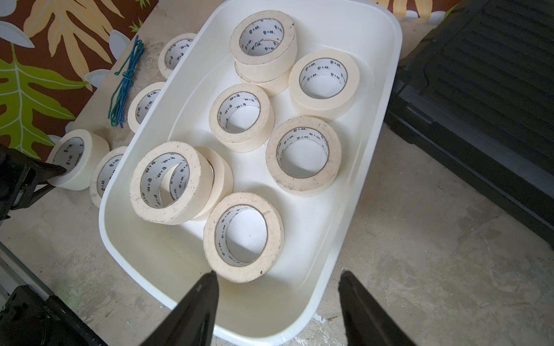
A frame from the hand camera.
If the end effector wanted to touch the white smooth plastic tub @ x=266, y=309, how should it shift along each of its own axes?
Getting the fingertips onto the white smooth plastic tub requires moving 0.5 in left, 6.3 in down and 3.2 in forward.
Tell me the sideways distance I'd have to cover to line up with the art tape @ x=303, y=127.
I need to move sideways to line up with the art tape @ x=303, y=127, and the move is 1.6 in right.
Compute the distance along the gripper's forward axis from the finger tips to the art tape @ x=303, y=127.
Projected onto the approach axis, the distance from the fingertips to the art tape @ x=303, y=127 comes to 9.7 in.
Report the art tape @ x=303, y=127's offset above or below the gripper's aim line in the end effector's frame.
Viewed through the wrist-mounted camera, the art tape @ x=303, y=127 is displaced vertically from the gripper's boresight by 0.3 in up.
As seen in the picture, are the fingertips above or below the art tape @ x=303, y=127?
The fingertips appear below the art tape @ x=303, y=127 in the picture.
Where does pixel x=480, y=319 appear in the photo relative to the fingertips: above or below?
Pixel x=480, y=319 appears below the fingertips in the photo.
